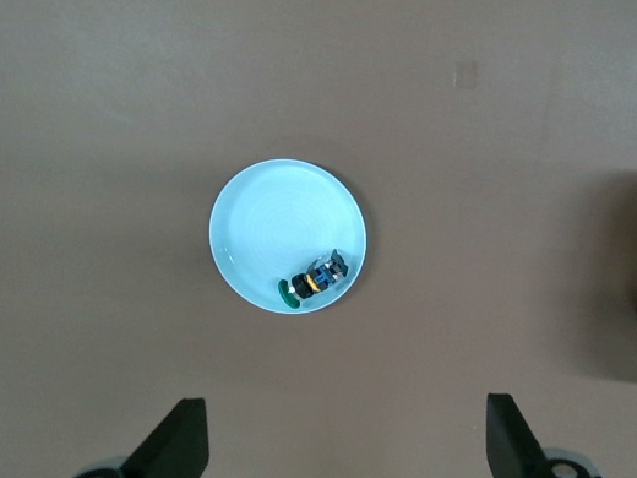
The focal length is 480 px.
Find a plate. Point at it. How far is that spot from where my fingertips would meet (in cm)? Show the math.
Where the fingertips would meet: at (350, 405), depth ≈ 16.4 cm
Plate: at (284, 211), depth ≈ 55.8 cm
Forward = object depth - fingertip depth = 55.8 - 16.4 = 39.4 cm
Right of the fingertips ≈ -10.2 cm
Down from the fingertips ≈ -7.9 cm
Total distance = √(forward² + right² + down²) = √(39.4² + (-10.2)² + (-7.9)²) = 41.5 cm
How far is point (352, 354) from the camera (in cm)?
59.2
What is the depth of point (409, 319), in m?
0.578
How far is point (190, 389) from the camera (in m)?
0.618
